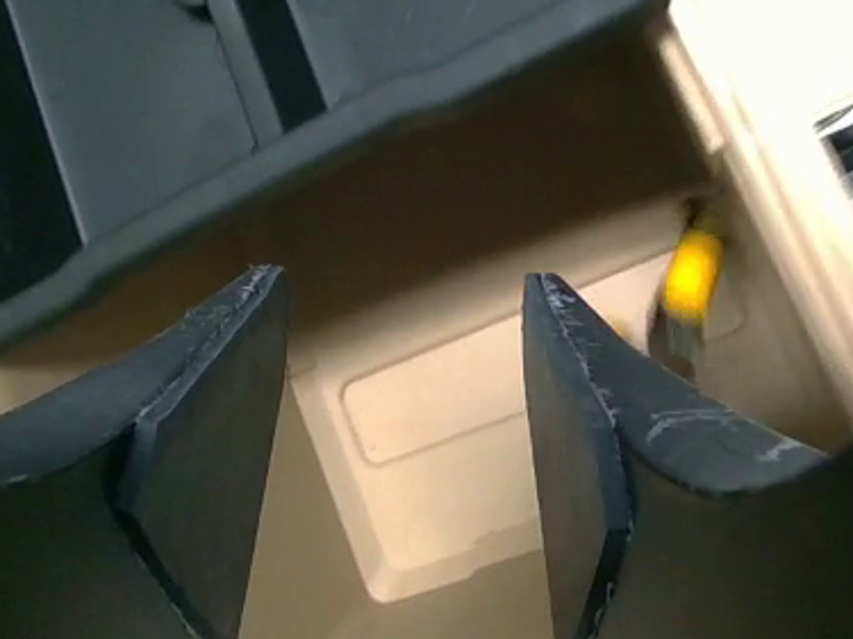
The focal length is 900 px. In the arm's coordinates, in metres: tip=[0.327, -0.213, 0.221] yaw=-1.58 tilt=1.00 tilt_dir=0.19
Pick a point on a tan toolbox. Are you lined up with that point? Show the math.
Tan toolbox: pixel (396, 601)
Spot straight below the gripper: (581, 277)
Error right in the image ≈ -0.076 m
Error up in the image ≈ -0.130 m
Image right, in the arm's axes = (cos(yaw), sin(yaw)) = (cos(-1.58), sin(-1.58)) = (-0.009, -1.000)
Image up, in the arm's axes = (-sin(yaw), cos(yaw)) = (1.000, -0.009)
Move = error right × image right + error up × image up = -0.076 × (-0.009, -1.000) + (-0.130) × (1.000, -0.009) = (-0.129, 0.077) m
Target = tip + move = (0.327, -0.213) + (-0.129, 0.077) = (0.198, -0.136) m
Distance to move = √((-0.129)² + 0.077²) = 0.150 m
Lined up (within 0.02 m)? 0.150 ≥ 0.02, so no
